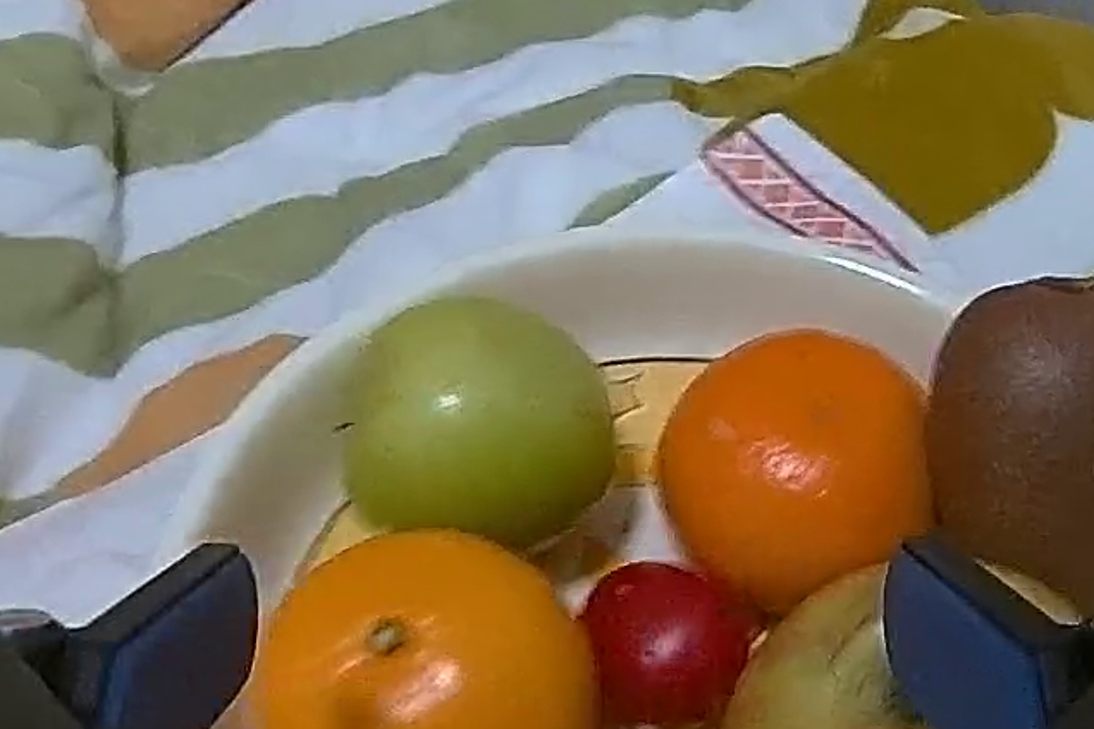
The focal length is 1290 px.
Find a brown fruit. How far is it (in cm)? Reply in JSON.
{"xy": [1062, 382], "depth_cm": 21.6}
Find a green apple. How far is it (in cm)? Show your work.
Position in the image: (479, 413)
Opposite edges: (346, 398), (613, 439)
Size in pixels = sqrt((613 - 346)**2 + (439 - 398)**2) = 270 px
Real size ~ 5.2 cm
Distance = focal length * real size / size in pixels = 1290 * 5.2 / 270 = 24.8 cm
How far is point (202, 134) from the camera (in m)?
0.683
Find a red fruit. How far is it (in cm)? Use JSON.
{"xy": [669, 638], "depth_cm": 22.3}
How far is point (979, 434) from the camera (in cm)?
21.9
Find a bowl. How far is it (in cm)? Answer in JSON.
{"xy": [640, 296], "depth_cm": 29.5}
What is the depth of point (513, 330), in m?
0.248
